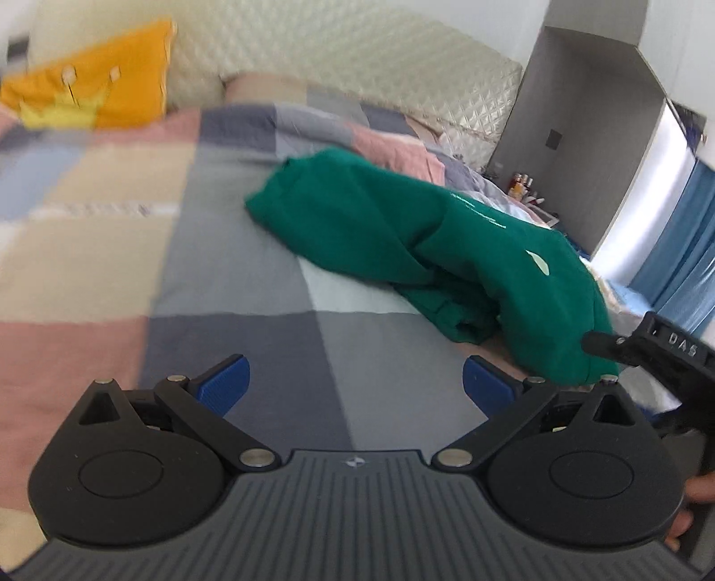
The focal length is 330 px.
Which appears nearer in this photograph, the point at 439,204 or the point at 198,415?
the point at 198,415

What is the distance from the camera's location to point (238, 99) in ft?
2.367

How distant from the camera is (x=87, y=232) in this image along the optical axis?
0.296 meters

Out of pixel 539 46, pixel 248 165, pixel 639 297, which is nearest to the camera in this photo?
pixel 248 165

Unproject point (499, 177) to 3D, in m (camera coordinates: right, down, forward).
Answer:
(0.604, -0.437, 1.292)

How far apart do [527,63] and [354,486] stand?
4.912 ft

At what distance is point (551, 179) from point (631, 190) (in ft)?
1.509

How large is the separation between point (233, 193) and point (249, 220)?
3.52 inches

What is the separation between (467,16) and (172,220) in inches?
48.52

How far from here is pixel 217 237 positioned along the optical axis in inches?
14.27

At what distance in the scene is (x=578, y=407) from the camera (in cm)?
7.4

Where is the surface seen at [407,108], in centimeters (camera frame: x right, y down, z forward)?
(16.4, -56.8, 99.8)

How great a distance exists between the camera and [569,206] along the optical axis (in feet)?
4.240

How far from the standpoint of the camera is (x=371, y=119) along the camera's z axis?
0.844 meters

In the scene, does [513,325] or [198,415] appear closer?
[198,415]

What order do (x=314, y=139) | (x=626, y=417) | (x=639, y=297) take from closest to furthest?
(x=626, y=417), (x=314, y=139), (x=639, y=297)

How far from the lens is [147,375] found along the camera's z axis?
19.4cm

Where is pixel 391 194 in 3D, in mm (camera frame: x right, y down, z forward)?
(36, -93, 355)

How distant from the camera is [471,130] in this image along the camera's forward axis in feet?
3.636

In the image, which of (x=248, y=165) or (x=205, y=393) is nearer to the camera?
(x=205, y=393)

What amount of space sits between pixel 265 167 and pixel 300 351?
1.393 ft

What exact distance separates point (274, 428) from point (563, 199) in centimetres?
159.1

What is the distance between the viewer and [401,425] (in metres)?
0.232
